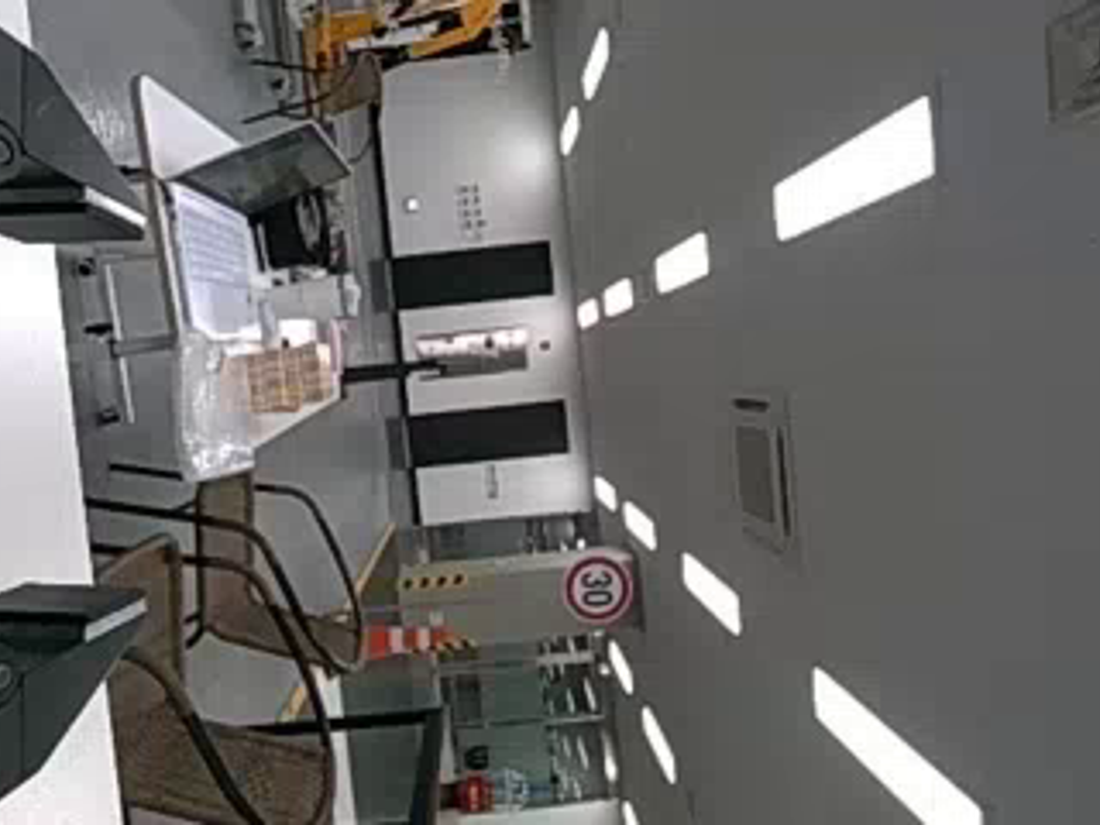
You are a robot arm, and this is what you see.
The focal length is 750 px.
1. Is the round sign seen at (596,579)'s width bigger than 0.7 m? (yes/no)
No
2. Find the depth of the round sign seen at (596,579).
The camera is separated from the round sign seen at (596,579) by 4.89 m.
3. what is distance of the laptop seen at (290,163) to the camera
Relative to the camera, the laptop seen at (290,163) sits at a depth of 1.23 m.
